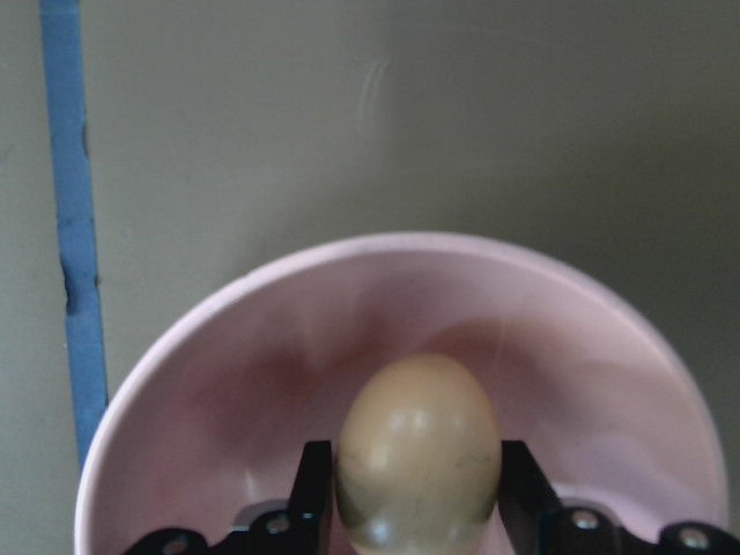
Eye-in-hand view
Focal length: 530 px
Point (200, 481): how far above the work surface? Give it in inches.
1.0 inches.

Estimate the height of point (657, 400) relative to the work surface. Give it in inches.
1.8 inches.

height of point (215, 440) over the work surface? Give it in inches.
1.0 inches.

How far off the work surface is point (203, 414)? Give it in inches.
1.2 inches.

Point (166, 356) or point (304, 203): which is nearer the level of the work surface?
Point (304, 203).

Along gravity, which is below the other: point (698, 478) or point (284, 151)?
Point (284, 151).

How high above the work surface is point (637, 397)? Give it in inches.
1.6 inches.

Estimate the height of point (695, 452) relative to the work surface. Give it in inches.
2.1 inches.

